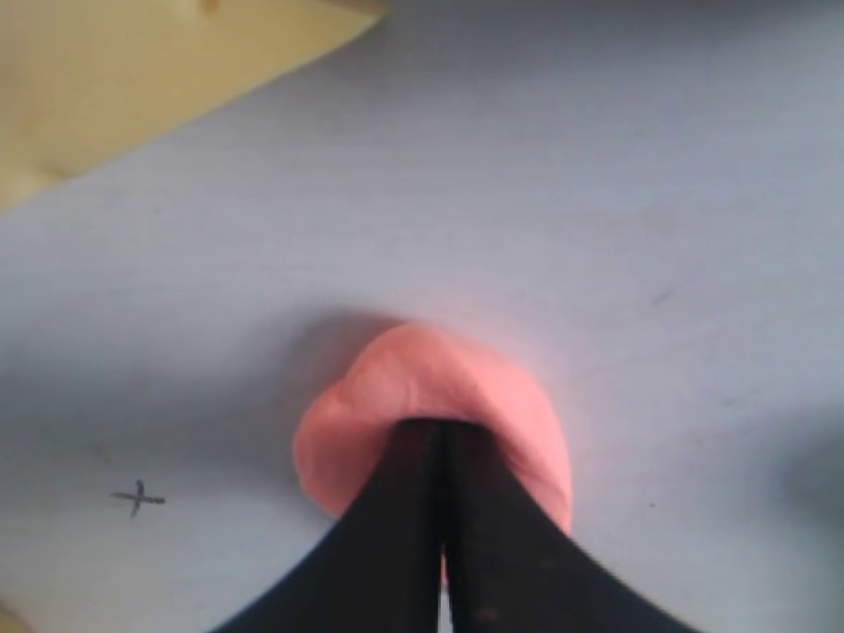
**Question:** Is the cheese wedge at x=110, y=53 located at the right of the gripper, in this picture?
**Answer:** No.

